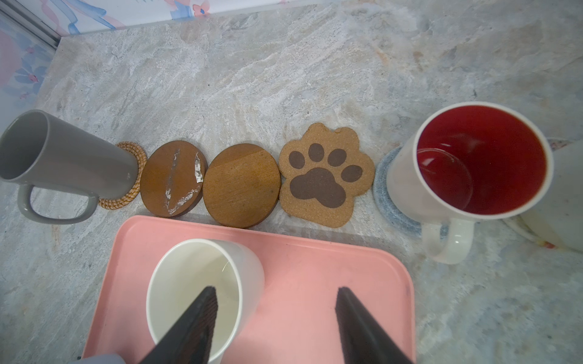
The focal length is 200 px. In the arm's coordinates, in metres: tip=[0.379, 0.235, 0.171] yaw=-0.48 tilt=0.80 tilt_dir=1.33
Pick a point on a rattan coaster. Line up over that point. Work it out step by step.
Rattan coaster: pixel (128, 146)
Spot straight below the gripper: (305, 269)
Error right in the image: about -0.284 m
Error up in the image: about 0.178 m
Image right, in the arm's axes = (cos(yaw), sin(yaw)) = (cos(-0.48), sin(-0.48)) = (0.887, -0.462)
Image up, in the arm's axes = (-sin(yaw), cos(yaw)) = (0.462, 0.887)
Move = error right * image right + error up * image up = -0.284 * (0.887, -0.462) + 0.178 * (0.462, 0.887) = (-0.170, 0.289) m
Target = tip + move = (0.379, 0.235) + (-0.170, 0.289) = (0.209, 0.524) m
Distance to move = sqrt((-0.170)^2 + 0.289^2) = 0.335 m
Lined up to begin with (within 0.02 m)? 0.335 >= 0.02, so no
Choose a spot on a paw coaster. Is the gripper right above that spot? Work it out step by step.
Paw coaster: pixel (325, 167)
Spot straight below the gripper: (305, 269)
Error right in the image: about 0.030 m
Error up in the image: about 0.111 m
Image right, in the arm's axes = (cos(yaw), sin(yaw)) = (cos(-0.48), sin(-0.48)) = (0.887, -0.462)
Image up, in the arm's axes = (-sin(yaw), cos(yaw)) = (0.462, 0.887)
Move = error right * image right + error up * image up = 0.030 * (0.887, -0.462) + 0.111 * (0.462, 0.887) = (0.078, 0.085) m
Target = tip + move = (0.379, 0.235) + (0.078, 0.085) = (0.457, 0.320) m
Distance to move = sqrt(0.078^2 + 0.085^2) = 0.115 m
Lined up (within 0.02 m)? 0.115 >= 0.02, so no
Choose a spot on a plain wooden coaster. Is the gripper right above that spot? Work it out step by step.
Plain wooden coaster: pixel (241, 178)
Spot straight below the gripper: (305, 269)
Error right in the image: about -0.079 m
Error up in the image: about 0.106 m
Image right, in the arm's axes = (cos(yaw), sin(yaw)) = (cos(-0.48), sin(-0.48)) = (0.887, -0.462)
Image up, in the arm's axes = (-sin(yaw), cos(yaw)) = (0.462, 0.887)
Move = error right * image right + error up * image up = -0.079 * (0.887, -0.462) + 0.106 * (0.462, 0.887) = (-0.021, 0.131) m
Target = tip + move = (0.379, 0.235) + (-0.021, 0.131) = (0.358, 0.366) m
Distance to move = sqrt((-0.021)^2 + 0.131^2) = 0.133 m
Lined up (within 0.02 m)? 0.133 >= 0.02, so no
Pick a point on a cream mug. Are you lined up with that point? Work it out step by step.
Cream mug: pixel (470, 171)
Spot straight below the gripper: (305, 269)
Error right in the image: about 0.174 m
Error up in the image: about 0.091 m
Image right, in the arm's axes = (cos(yaw), sin(yaw)) = (cos(-0.48), sin(-0.48)) = (0.887, -0.462)
Image up, in the arm's axes = (-sin(yaw), cos(yaw)) = (0.462, 0.887)
Move = error right * image right + error up * image up = 0.174 * (0.887, -0.462) + 0.091 * (0.462, 0.887) = (0.196, 0.000) m
Target = tip + move = (0.379, 0.235) + (0.196, 0.000) = (0.575, 0.235) m
Distance to move = sqrt(0.196^2 + 0.000^2) = 0.196 m
Lined up (within 0.02 m)? 0.196 >= 0.02, so no
